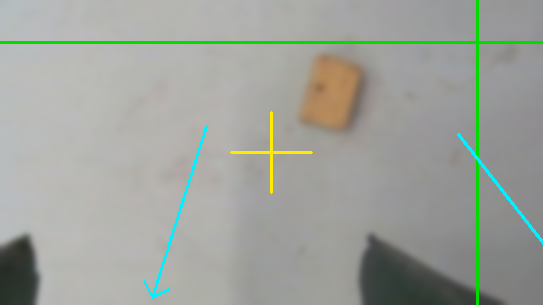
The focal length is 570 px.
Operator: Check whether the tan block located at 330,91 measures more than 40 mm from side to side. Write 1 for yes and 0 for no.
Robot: 0
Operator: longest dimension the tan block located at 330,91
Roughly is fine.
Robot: 33 mm
